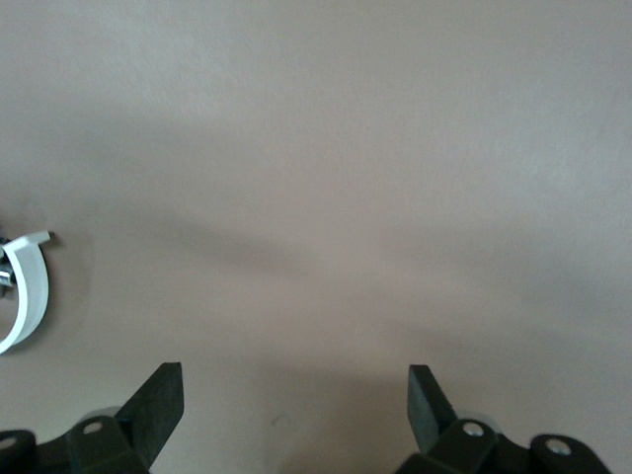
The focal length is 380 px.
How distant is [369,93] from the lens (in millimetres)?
287

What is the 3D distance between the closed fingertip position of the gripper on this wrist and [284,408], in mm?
220

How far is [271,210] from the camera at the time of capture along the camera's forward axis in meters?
0.316

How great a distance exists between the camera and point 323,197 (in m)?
0.310

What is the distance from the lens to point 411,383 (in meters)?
0.144

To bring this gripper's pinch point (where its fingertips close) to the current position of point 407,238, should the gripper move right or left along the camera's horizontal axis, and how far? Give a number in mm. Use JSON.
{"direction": "right", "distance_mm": 82}

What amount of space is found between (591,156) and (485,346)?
17.1cm

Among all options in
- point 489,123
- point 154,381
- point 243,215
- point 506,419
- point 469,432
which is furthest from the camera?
point 506,419

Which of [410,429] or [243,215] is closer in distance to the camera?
[243,215]

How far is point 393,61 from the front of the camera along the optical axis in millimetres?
281

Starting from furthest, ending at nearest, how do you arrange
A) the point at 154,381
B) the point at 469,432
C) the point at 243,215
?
the point at 243,215
the point at 154,381
the point at 469,432

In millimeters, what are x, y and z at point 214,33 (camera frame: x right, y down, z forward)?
(-79, -157, 287)

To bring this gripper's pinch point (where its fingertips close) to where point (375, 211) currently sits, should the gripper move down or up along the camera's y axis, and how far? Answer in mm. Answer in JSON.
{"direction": "up", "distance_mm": 86}

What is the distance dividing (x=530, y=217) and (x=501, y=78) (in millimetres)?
108

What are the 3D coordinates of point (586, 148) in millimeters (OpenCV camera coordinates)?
(199, -69, 283)

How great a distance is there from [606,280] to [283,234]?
0.264 metres

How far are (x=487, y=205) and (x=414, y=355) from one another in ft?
0.464

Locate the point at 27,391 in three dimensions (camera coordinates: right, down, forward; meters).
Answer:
(-0.294, 0.152, 0.383)

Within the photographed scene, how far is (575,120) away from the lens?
27.9 cm

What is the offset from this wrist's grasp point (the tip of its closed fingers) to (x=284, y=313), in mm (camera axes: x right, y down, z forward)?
(-20, 1, 173)

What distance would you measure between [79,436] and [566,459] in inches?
4.87

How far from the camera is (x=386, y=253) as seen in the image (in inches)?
12.44

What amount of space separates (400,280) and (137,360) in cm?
25.8

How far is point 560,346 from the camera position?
0.322 m

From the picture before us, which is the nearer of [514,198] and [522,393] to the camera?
[514,198]

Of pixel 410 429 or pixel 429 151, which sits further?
pixel 410 429

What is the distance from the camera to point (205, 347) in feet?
1.156
